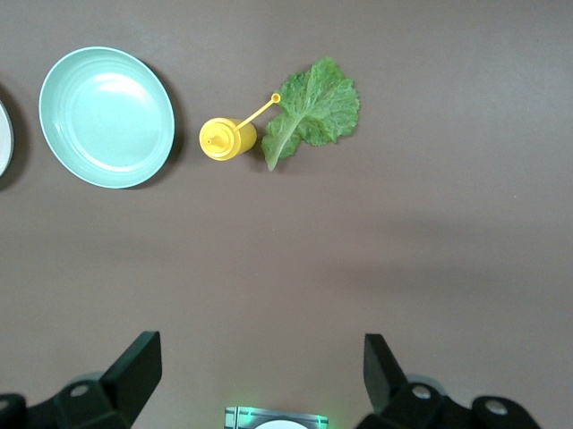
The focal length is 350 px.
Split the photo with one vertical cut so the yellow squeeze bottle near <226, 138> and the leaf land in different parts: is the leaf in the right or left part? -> right
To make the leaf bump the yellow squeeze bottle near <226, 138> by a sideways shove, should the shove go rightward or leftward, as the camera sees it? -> leftward
